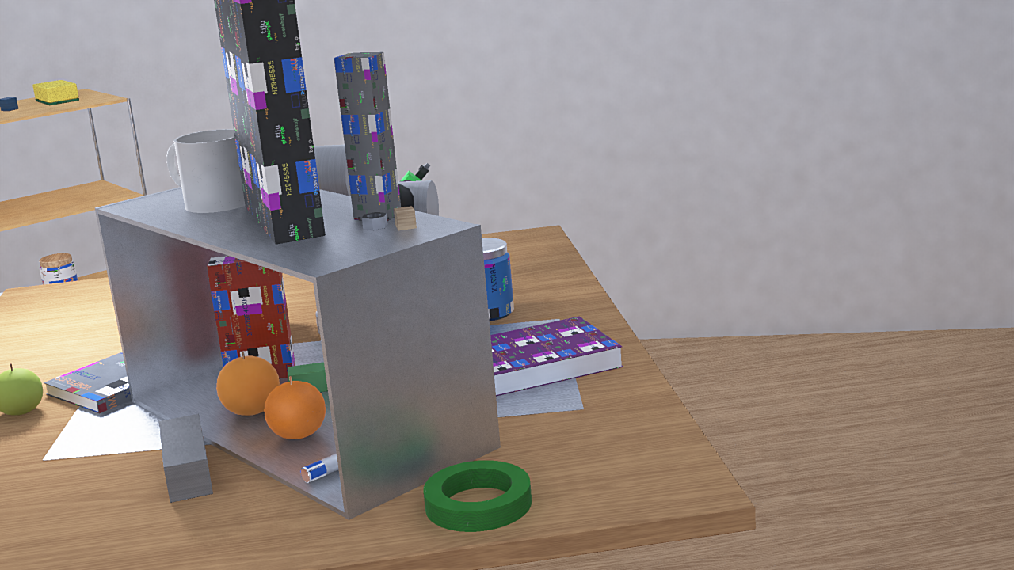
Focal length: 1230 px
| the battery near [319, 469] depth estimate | 1.4m |
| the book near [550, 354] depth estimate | 1.6m |
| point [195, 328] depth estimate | 1.7m |
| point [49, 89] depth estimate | 2.8m |
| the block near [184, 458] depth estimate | 1.4m |
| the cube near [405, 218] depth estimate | 1.4m |
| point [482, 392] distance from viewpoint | 1.4m |
